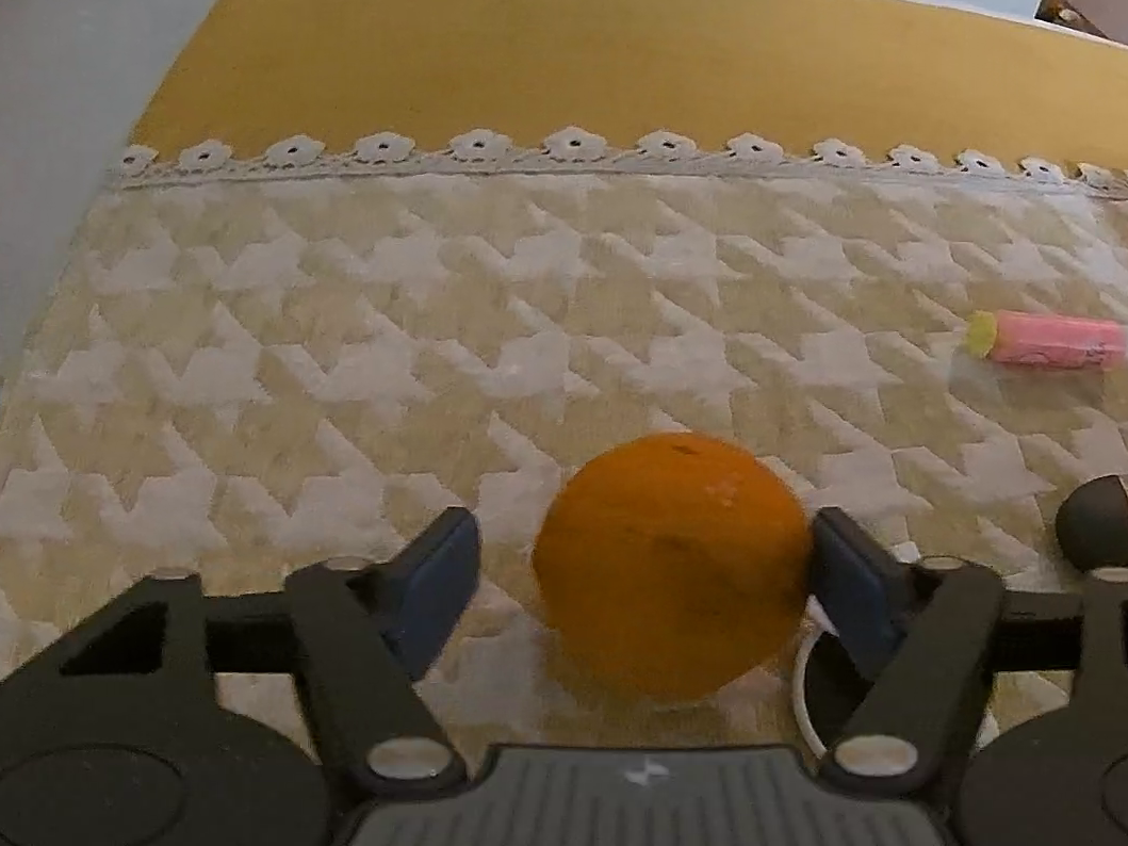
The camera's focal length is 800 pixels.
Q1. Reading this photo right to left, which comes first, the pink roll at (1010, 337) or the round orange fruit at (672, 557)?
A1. The pink roll.

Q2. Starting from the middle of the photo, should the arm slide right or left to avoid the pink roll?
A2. Left.

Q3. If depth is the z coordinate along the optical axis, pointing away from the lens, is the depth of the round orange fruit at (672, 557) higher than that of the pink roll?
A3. No.

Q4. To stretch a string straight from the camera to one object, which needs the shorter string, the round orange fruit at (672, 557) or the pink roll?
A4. The round orange fruit.

